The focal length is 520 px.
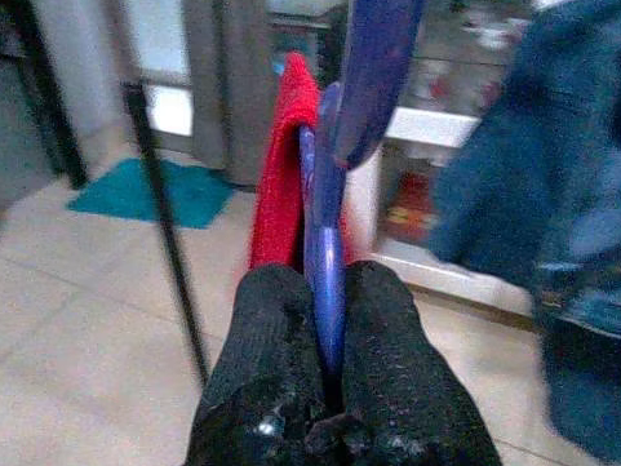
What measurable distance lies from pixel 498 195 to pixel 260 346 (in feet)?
1.557

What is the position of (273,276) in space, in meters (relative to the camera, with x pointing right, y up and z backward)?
(-0.006, -0.007, -0.085)

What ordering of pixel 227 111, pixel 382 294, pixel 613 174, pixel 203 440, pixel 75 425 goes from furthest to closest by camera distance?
1. pixel 227 111
2. pixel 75 425
3. pixel 613 174
4. pixel 382 294
5. pixel 203 440

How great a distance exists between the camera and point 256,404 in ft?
0.195

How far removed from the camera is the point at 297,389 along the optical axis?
6.3 centimetres

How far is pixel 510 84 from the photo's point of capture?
47.4 centimetres

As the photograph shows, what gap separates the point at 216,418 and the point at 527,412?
1.032 metres

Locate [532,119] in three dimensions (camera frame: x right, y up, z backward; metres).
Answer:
(0.191, 0.098, -0.459)

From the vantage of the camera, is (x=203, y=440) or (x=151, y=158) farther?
(x=151, y=158)

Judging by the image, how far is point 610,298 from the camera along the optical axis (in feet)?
1.205

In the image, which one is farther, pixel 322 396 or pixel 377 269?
pixel 377 269

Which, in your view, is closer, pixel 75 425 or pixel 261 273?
pixel 261 273

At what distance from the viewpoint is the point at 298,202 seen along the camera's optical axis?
13.0 centimetres

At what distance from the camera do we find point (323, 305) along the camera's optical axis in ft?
0.258

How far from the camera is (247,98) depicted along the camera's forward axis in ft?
4.310

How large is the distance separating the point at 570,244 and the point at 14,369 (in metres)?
1.066

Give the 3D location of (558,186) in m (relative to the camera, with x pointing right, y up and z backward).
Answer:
(0.206, 0.039, -0.443)

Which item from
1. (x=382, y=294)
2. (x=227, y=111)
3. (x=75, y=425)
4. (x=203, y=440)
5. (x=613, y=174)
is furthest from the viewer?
(x=227, y=111)

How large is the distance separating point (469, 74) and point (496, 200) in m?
0.508

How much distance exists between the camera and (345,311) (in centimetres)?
7.9

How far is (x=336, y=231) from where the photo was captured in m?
0.085

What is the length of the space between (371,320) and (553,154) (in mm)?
426
